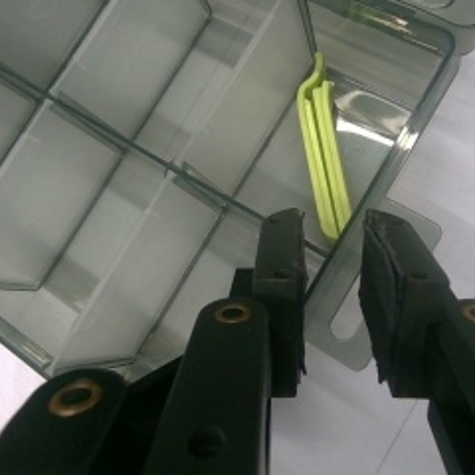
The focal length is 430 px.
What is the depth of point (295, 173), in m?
0.15
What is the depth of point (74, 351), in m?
0.12
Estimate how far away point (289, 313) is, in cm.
7.7
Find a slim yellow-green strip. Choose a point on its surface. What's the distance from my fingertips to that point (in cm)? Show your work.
Where the fingertips would meet: pixel (332, 262), depth ~ 11.2 cm
Slim yellow-green strip: pixel (321, 149), depth ~ 14.1 cm
Forward = object depth - fingertip depth = 14.1 - 11.2 = 2.9 cm
Right of the fingertips ~ -0.1 cm
Down from the fingertips ~ -3.5 cm
Total distance = sqrt(forward**2 + right**2 + down**2) = sqrt(2.9**2 + (-0.1)**2 + (-3.5)**2) = 4.5 cm
